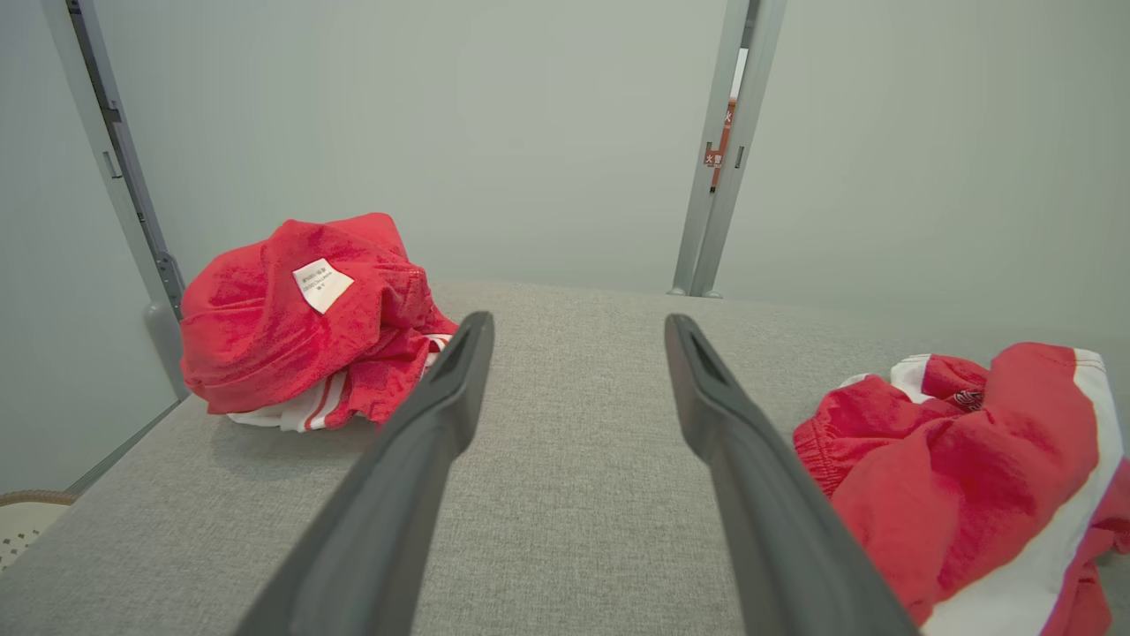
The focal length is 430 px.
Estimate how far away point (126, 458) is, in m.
0.260
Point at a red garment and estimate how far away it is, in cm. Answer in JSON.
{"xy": [268, 345], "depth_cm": 22.0}
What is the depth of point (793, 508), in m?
0.060
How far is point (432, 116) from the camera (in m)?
0.681
